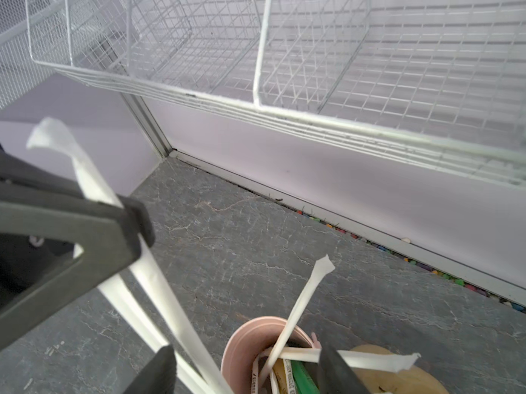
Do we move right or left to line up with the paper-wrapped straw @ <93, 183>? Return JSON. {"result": "left"}
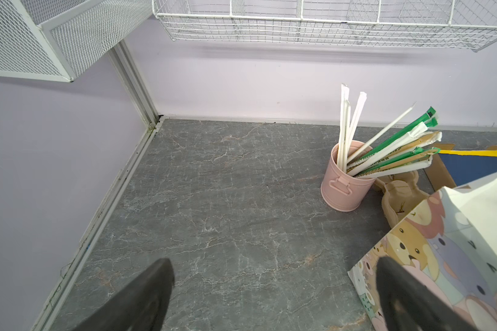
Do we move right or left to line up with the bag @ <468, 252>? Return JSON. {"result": "right"}
